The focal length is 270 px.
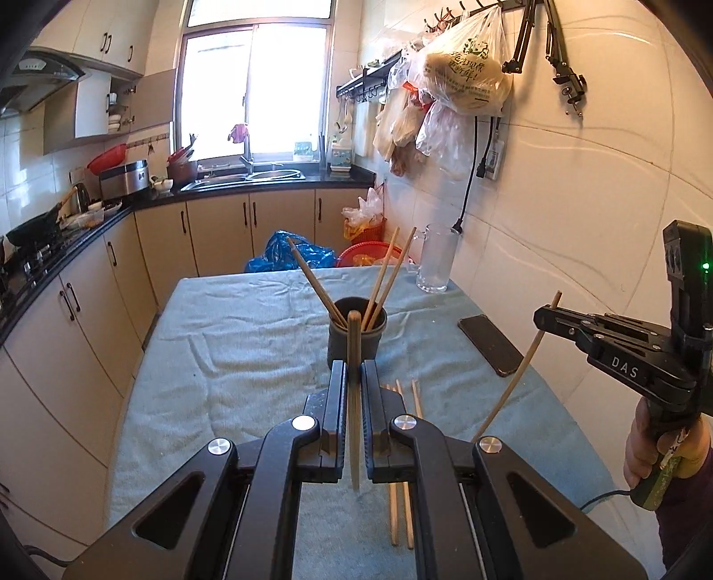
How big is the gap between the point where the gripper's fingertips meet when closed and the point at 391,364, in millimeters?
325

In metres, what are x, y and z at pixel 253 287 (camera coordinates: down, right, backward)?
(-0.024, -0.230, -0.599)

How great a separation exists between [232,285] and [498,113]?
31.19 inches

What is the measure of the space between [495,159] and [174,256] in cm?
164.3

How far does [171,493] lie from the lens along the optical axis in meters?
0.042

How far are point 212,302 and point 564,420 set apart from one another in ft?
2.371

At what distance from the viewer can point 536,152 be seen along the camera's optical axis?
480 millimetres

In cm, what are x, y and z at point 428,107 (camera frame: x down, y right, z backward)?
(-62.9, 24.6, -72.7)

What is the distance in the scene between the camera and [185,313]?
0.489 meters

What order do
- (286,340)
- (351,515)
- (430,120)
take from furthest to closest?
(430,120), (286,340), (351,515)

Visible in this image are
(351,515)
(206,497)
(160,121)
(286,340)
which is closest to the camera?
(206,497)

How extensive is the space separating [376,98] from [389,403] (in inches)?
64.31

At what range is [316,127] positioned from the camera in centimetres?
175.3

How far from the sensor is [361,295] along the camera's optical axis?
61.2 centimetres

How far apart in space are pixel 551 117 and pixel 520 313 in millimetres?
503

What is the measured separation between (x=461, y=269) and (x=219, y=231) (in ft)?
4.134

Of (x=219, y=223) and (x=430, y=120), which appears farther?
(x=219, y=223)

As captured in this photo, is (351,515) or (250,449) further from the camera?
(351,515)

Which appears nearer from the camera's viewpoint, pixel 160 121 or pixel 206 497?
pixel 206 497

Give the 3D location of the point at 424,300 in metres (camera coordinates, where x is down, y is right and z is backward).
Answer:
(0.008, 0.160, -0.612)

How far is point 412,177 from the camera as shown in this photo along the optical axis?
1.070m

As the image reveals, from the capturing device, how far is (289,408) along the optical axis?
1.147ft

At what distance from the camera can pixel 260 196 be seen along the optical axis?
53.34 inches

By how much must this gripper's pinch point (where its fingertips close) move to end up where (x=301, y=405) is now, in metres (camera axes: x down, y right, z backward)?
(0.115, -0.074, -0.226)

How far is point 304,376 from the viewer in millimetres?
401

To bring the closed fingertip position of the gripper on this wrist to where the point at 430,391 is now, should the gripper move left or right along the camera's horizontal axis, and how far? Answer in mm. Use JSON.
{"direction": "right", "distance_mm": 118}

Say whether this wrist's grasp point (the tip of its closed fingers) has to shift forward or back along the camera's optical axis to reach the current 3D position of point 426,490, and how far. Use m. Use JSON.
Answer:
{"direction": "back", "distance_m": 0.080}
